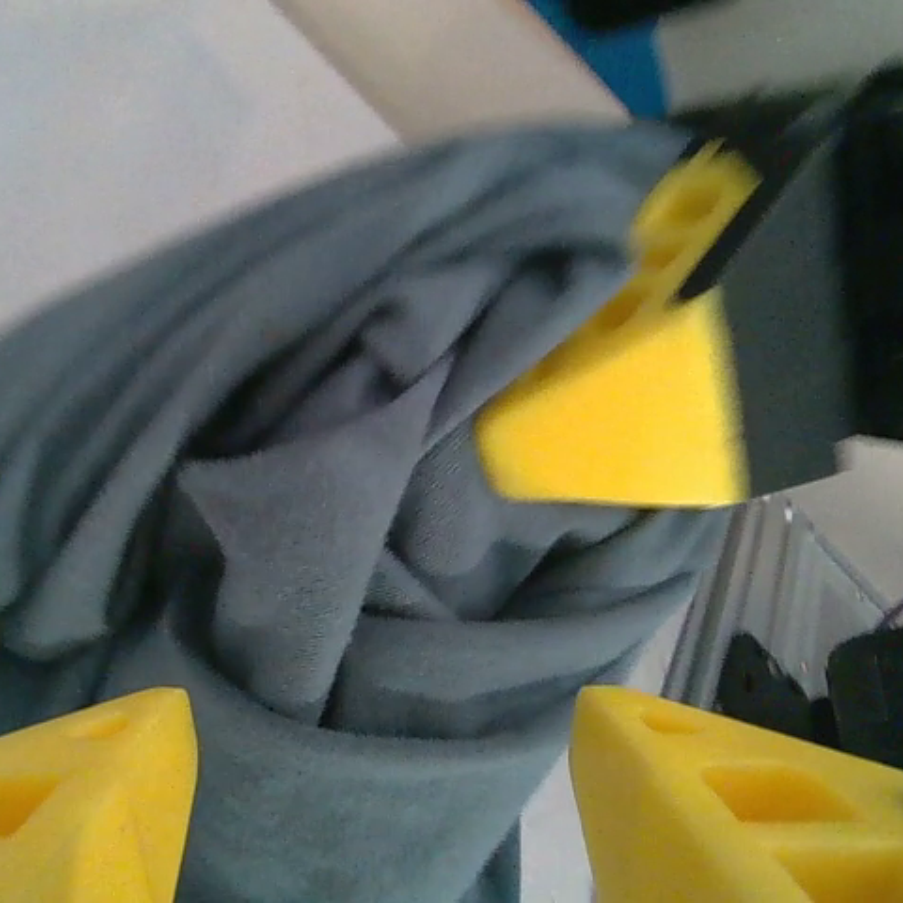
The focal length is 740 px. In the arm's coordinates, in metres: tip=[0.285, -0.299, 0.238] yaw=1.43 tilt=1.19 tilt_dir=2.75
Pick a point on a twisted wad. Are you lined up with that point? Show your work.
Twisted wad: at (333, 563)
Going straight down, the gripper lands at: (248, 801)
Gap right in the picture ≈ -0.004 m
Gap up in the picture ≈ 0.026 m
Picture right, in the arm's axes = (cos(yaw), sin(yaw)) = (cos(1.43), sin(1.43)) = (0.140, 0.990)
Picture up, in the arm's axes = (-sin(yaw), cos(yaw)) = (-0.990, 0.140)
Move = gap right × picture right + gap up × picture up = -0.004 × (0.140, 0.990) + 0.026 × (-0.990, 0.140) = (-0.026, 0.000) m
Target = tip + move = (0.285, -0.299) + (-0.026, 0.000) = (0.259, -0.299) m
Distance to move = √((-0.026)² + 0.000²) = 0.026 m
Lined up (within 0.02 m)? 0.026 ≥ 0.02, so no
